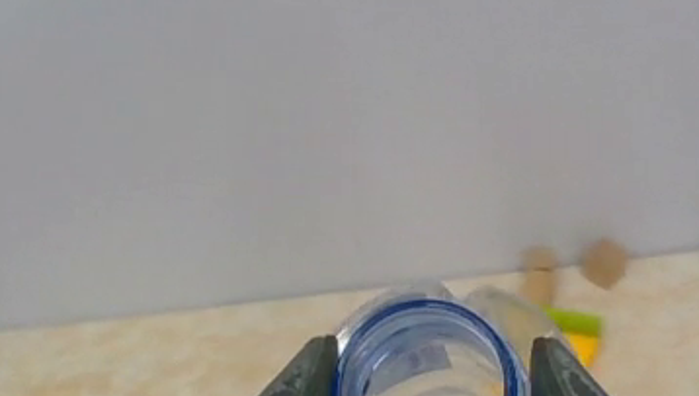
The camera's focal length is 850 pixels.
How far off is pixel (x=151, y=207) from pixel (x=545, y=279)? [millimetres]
360mm
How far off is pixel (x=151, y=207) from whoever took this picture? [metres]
0.772m
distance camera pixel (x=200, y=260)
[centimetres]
81.3cm
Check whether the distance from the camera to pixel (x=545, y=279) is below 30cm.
No
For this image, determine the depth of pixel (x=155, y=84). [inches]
27.2in
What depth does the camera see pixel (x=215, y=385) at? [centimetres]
76.9cm
